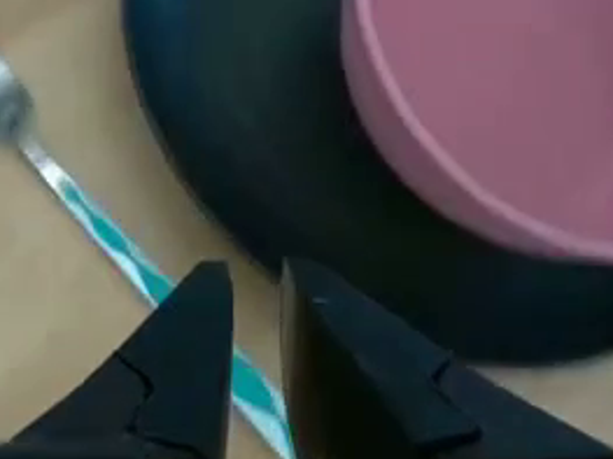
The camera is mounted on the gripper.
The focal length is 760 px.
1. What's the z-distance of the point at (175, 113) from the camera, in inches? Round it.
~10in
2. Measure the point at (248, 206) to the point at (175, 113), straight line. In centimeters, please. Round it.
~4cm
